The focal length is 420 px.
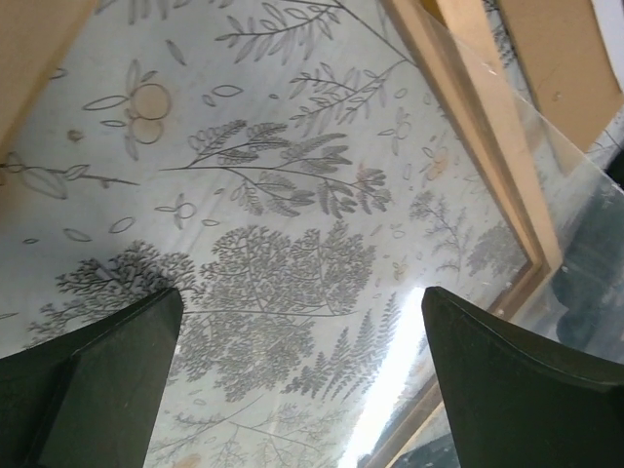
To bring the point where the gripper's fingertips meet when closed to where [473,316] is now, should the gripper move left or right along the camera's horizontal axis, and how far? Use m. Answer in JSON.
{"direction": "right", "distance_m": 0.045}

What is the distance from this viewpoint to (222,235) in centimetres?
14.8

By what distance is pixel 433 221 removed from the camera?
23.6cm

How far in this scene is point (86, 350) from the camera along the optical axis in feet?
0.280

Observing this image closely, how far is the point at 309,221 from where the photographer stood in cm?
17.2

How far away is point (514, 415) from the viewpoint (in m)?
0.084

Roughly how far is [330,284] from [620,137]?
1.043 ft

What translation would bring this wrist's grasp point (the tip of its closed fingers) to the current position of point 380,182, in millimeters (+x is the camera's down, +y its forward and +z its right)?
(-43, 38, 34)

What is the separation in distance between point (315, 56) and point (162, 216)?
6.9 centimetres

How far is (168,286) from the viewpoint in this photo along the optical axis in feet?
0.477

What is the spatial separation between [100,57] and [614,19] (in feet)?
0.851

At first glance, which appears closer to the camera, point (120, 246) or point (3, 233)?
point (3, 233)

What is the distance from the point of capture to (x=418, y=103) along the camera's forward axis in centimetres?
17.4

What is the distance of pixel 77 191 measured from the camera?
0.360 ft

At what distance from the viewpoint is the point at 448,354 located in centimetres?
12.2

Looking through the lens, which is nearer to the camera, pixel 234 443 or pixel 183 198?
pixel 183 198

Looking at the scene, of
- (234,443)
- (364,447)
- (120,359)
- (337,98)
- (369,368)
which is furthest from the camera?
(364,447)

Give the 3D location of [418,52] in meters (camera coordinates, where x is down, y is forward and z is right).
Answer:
(-0.068, 0.156, 0.040)

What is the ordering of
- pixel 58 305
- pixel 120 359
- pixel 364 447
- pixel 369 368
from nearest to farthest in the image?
pixel 120 359 → pixel 58 305 → pixel 369 368 → pixel 364 447

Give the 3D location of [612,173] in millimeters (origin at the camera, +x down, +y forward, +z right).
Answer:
(-56, 383, 276)

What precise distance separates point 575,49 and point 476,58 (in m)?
0.089

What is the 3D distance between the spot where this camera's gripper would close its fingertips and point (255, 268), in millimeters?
28

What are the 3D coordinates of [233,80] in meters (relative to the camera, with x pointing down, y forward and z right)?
(-0.044, 0.120, -0.022)

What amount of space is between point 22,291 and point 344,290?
0.468ft

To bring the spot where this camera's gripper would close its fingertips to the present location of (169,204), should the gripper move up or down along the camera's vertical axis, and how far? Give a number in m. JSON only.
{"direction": "up", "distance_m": 0.029}

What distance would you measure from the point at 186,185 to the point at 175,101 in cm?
2.6

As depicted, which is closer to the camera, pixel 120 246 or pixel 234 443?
pixel 120 246
